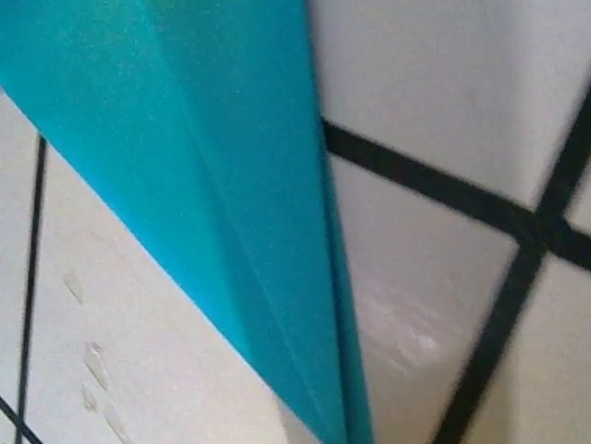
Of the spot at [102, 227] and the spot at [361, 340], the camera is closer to the spot at [361, 340].
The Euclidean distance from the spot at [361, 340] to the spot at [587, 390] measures one inch.
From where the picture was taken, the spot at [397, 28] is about three inches away.
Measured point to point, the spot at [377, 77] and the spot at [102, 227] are three inches apart.
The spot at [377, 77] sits three inches from the camera.
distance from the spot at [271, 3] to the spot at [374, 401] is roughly two inches
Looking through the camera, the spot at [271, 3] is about three inches away.
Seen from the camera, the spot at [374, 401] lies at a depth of three inches.
